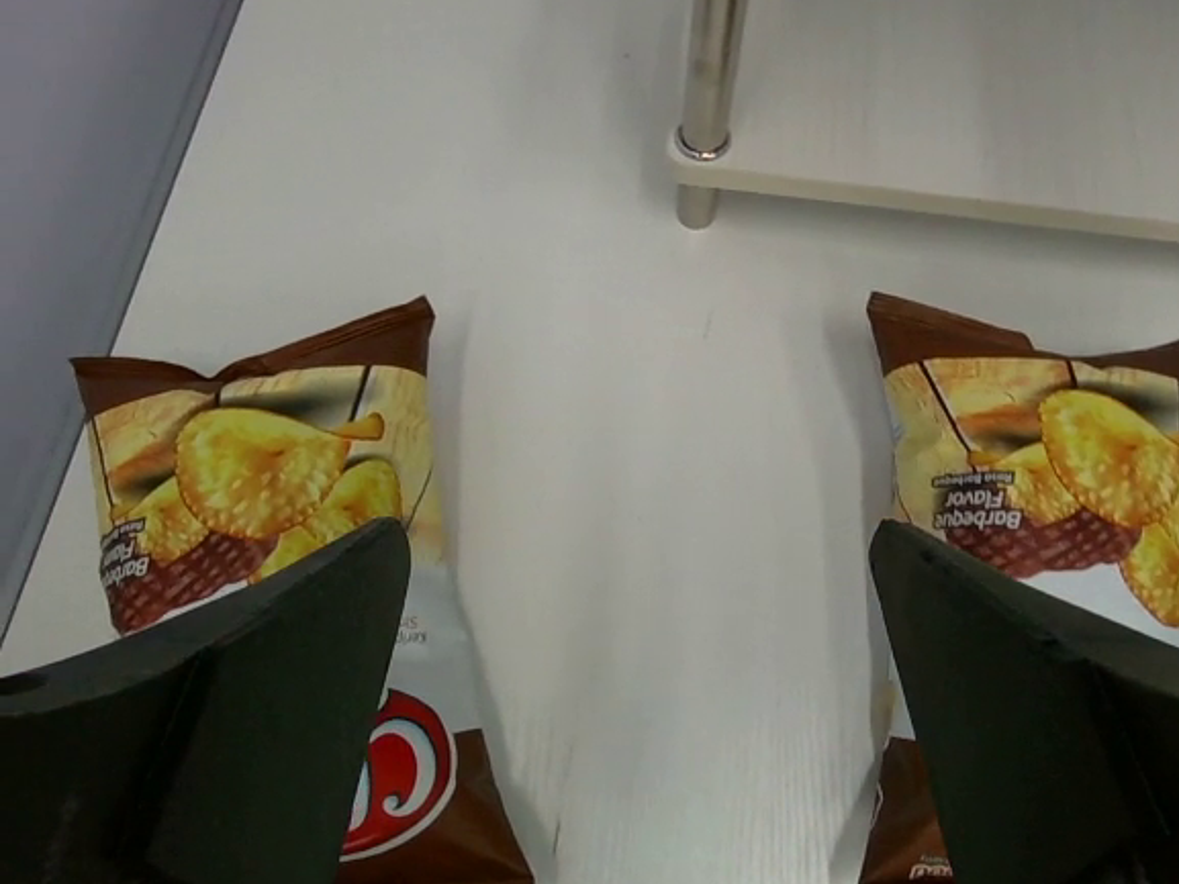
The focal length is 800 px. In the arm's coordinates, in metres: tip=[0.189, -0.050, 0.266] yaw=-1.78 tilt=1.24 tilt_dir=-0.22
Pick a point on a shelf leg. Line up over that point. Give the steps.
Shelf leg: at (716, 76)
Going straight down, the gripper lands at: (637, 673)
Error right in the image ≈ 0.033 m
Error up in the image ≈ 0.265 m
Image right, in the arm's axes = (cos(yaw), sin(yaw)) = (cos(-1.78), sin(-1.78)) = (-0.208, -0.978)
Image up, in the arm's axes = (-sin(yaw), cos(yaw)) = (0.978, -0.208)
Move = error right × image right + error up × image up = 0.033 × (-0.208, -0.978) + 0.265 × (0.978, -0.208) = (0.252, -0.087) m
Goal = tip + move = (0.189, -0.050) + (0.252, -0.087) = (0.441, -0.137) m
Distance to move = √(0.252² + (-0.087)²) = 0.267 m
Lined up before moving (within 0.02 m)? 0.267 ≥ 0.02, so no
